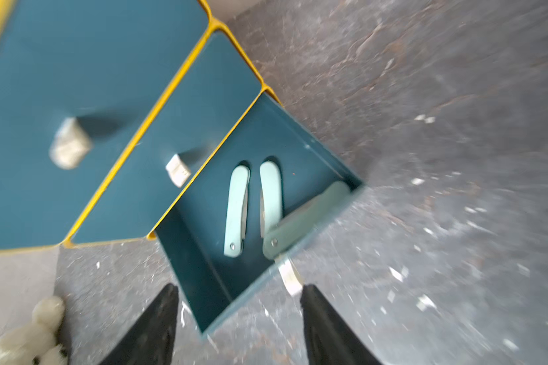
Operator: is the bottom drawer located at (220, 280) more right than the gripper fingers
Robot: No.
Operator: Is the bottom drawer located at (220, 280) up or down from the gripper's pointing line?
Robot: down
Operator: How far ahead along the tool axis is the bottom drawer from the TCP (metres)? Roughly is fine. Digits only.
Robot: 0.12
